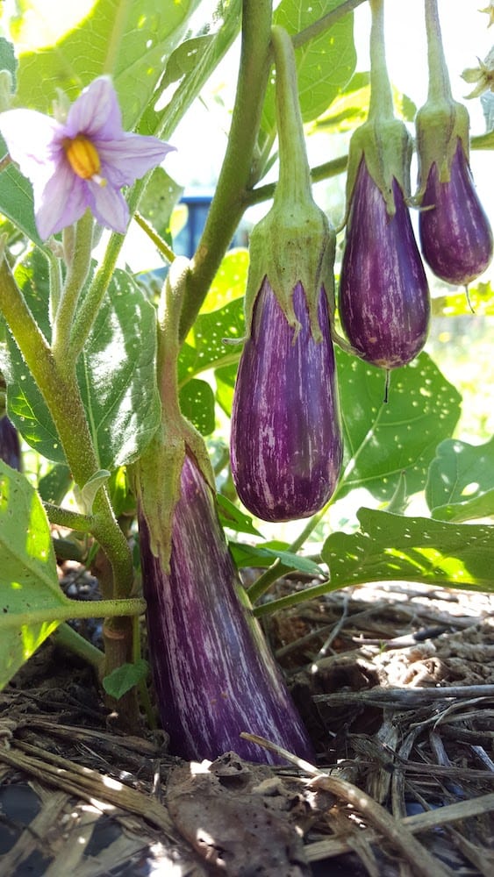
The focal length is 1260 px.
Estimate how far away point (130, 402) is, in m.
0.386
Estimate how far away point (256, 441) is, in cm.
35.5
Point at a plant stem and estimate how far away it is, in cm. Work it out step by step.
Position in the image: (289, 125)
Endpoints: (282, 27), (296, 203)
Apparent span = √((296 − 282)² + (203 − 27)²) = 177 px
Actual span ≈ 5.1 cm
Distance from the camera = focal length × actual span ÷ apparent span = 1260 × 5.1 ÷ 177 = 36.3 cm
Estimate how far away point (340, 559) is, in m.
0.390
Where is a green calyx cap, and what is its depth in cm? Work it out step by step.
Position in the image: (290, 212)
Endpoints: (282, 28), (296, 333)
Apparent span = √((296 − 282)² + (333 − 28)²) = 305 px
Actual span ≈ 8.9 cm
Distance from the camera = focal length × actual span ÷ apparent span = 1260 × 8.9 ÷ 305 = 36.8 cm
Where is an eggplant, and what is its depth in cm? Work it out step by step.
Position in the image: (211, 640)
Endpoints: (187, 453), (242, 756)
Apparent span = √((242 − 187)² + (756 − 453)²) = 308 px
Actual span ≈ 9.5 cm
Distance from the camera = focal length × actual span ÷ apparent span = 1260 × 9.5 ÷ 308 = 38.9 cm
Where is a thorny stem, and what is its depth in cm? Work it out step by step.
Position in the image: (73, 294)
Endpoints: (59, 366), (89, 211)
Apparent span = √((89 − 59)² + (366 − 211)²) = 158 px
Actual span ≈ 4.3 cm
Distance from the camera = focal length × actual span ÷ apparent span = 1260 × 4.3 ÷ 158 = 34.3 cm
